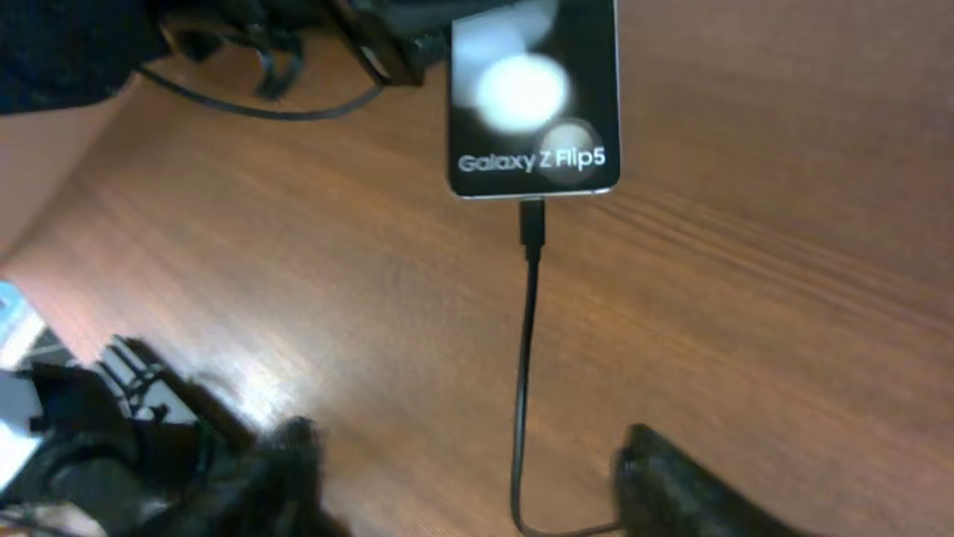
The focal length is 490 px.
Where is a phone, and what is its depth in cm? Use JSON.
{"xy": [534, 49], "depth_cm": 20.3}
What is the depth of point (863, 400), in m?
0.29
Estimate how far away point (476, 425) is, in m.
0.37
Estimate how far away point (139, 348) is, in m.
0.53
